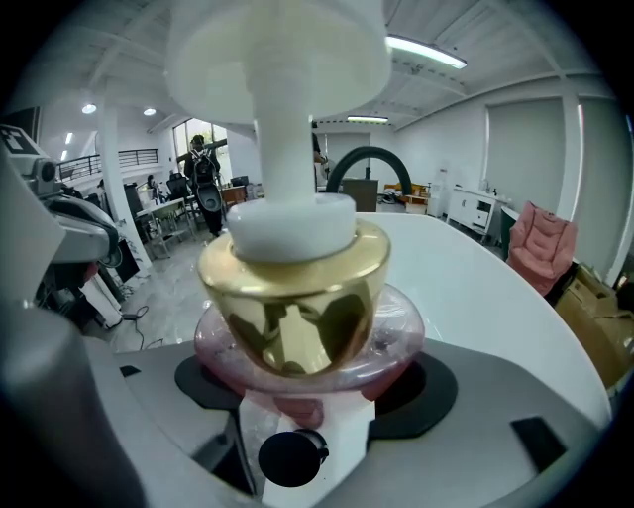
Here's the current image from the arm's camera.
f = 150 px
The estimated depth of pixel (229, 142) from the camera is 459.4 cm.
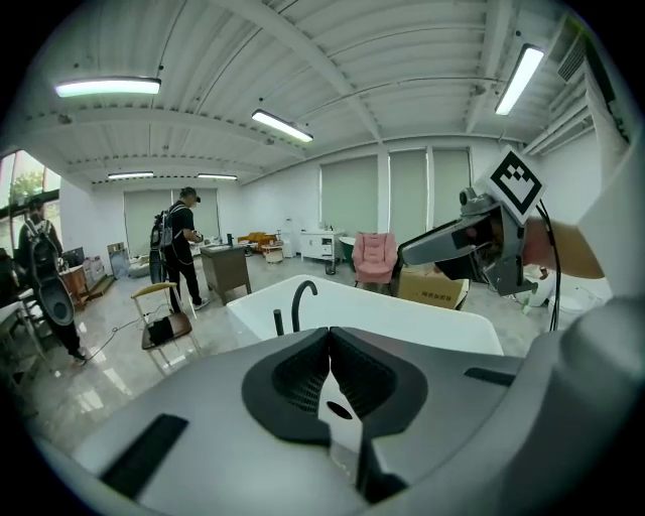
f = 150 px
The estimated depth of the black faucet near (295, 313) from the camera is 48.5 cm.
